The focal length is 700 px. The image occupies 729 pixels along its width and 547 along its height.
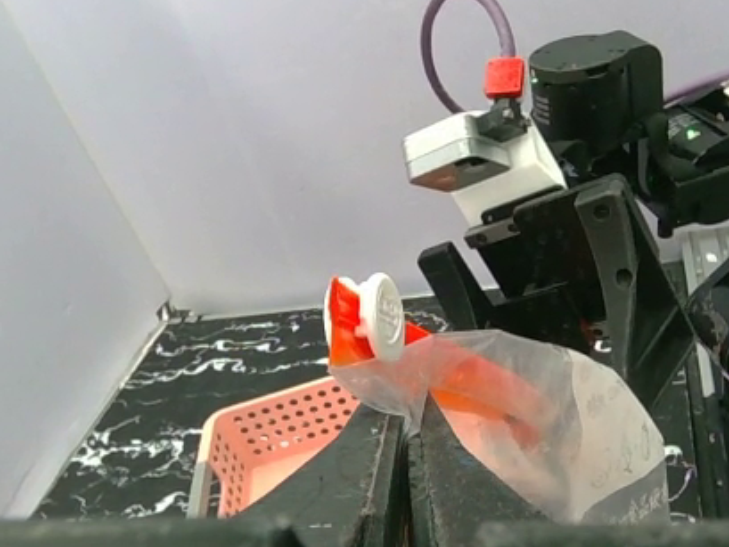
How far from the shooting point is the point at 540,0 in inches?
27.64

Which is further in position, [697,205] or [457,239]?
[457,239]

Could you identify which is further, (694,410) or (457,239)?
(457,239)

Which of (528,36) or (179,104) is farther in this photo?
(179,104)

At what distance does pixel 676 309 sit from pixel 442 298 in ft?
0.395

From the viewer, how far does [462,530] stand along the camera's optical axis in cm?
7.3

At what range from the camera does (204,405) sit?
2.800ft

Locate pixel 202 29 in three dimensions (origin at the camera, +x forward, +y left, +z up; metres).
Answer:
(0.829, 0.184, 0.278)

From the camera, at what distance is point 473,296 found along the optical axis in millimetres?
377

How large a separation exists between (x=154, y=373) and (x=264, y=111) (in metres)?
0.377

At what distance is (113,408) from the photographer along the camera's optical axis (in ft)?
2.995

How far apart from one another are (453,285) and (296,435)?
387 millimetres

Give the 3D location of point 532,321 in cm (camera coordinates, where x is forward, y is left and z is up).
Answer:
(38.5, -9.4, -2.7)

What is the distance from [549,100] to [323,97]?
0.475 m

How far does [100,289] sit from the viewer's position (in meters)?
0.984

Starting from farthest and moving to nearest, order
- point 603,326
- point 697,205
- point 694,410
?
point 694,410 → point 697,205 → point 603,326

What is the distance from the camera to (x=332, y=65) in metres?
0.806

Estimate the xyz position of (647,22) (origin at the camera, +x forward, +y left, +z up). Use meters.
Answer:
(0.683, -0.279, 0.247)

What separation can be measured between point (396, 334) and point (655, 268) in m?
0.240

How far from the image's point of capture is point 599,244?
0.318 metres

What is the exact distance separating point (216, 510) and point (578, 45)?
0.492 meters

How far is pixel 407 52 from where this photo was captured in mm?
771

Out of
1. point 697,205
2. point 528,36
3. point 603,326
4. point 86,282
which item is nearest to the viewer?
point 603,326
